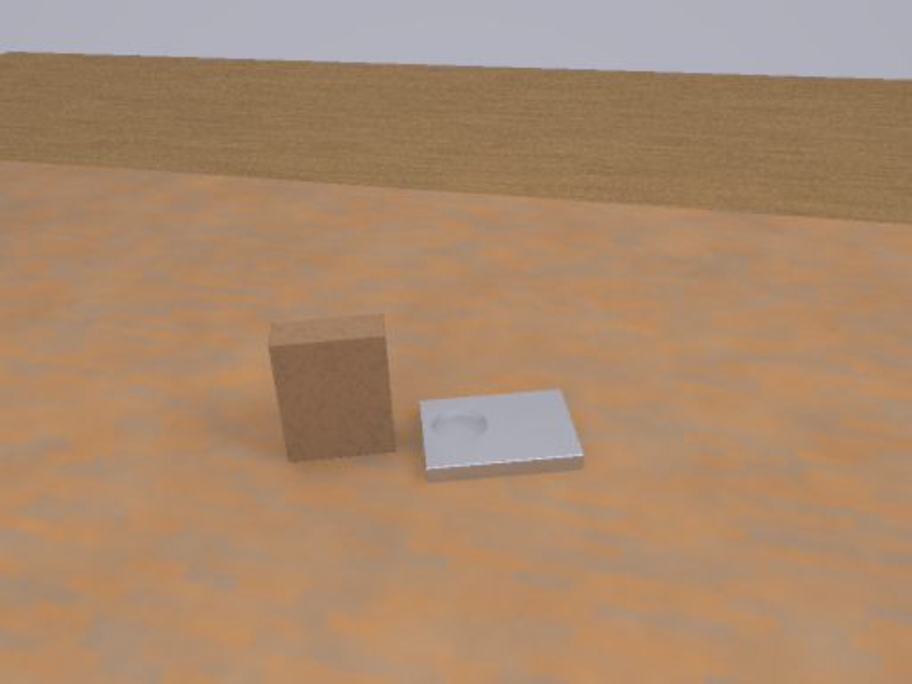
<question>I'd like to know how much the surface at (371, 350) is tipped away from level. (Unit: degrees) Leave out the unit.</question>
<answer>90</answer>
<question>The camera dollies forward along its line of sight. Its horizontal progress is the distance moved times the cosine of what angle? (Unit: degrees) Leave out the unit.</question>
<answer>31</answer>
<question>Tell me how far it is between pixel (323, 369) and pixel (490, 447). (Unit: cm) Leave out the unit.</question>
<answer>10</answer>
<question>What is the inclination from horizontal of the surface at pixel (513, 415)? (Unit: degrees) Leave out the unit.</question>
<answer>0</answer>
